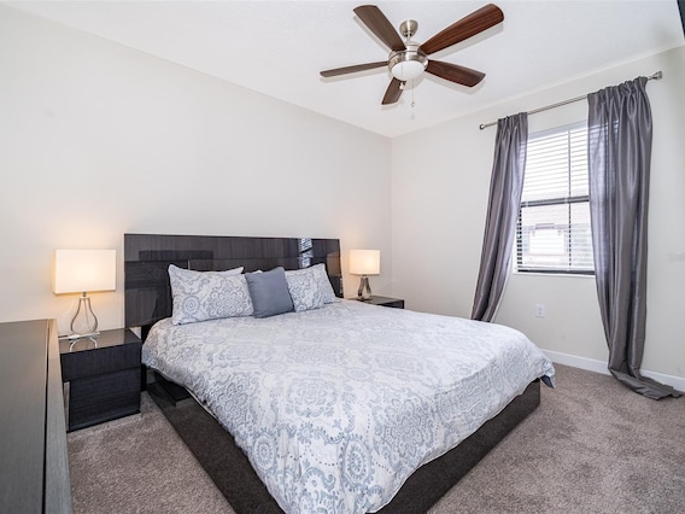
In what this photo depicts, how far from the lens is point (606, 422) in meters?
2.27

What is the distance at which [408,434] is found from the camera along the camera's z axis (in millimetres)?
1270

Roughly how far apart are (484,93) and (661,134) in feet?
4.73

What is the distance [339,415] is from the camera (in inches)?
45.3

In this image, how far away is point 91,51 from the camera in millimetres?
2404

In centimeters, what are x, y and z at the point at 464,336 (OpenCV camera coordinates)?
(73, 47, 208)

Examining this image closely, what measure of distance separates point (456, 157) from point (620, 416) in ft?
9.31

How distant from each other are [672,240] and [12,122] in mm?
4824

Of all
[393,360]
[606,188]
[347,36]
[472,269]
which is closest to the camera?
[393,360]

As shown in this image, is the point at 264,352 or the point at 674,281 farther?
the point at 674,281

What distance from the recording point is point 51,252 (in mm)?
2264

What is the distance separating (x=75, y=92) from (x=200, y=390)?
232 centimetres

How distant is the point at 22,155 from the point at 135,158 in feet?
2.22

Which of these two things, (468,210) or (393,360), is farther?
(468,210)

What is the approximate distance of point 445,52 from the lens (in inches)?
108

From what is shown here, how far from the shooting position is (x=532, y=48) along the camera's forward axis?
2746mm

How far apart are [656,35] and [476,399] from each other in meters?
3.01

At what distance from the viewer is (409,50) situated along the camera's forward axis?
2049mm

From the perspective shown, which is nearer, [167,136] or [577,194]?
[167,136]

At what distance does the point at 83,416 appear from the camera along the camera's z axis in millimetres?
2014

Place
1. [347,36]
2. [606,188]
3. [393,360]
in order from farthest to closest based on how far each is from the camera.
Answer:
[606,188], [347,36], [393,360]

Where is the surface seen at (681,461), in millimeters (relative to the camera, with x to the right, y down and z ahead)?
(1768, 1068, 1869)

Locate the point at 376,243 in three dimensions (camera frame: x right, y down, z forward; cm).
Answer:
(45, -18, 454)
